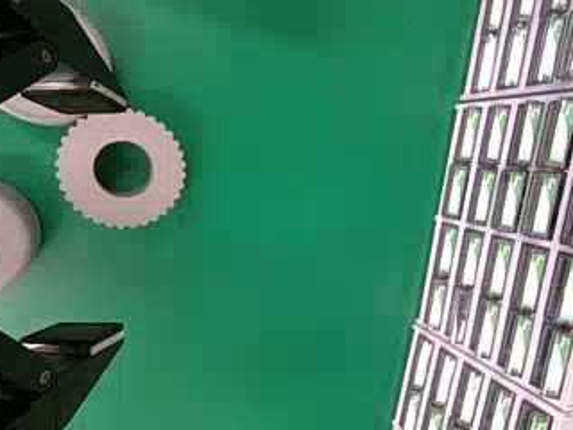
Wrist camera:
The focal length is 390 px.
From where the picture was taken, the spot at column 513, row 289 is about 44cm away.
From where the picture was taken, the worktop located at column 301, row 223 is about 48cm away.
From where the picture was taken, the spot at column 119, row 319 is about 41cm away.
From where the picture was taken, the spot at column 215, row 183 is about 43cm away.
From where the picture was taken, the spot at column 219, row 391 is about 47cm away.
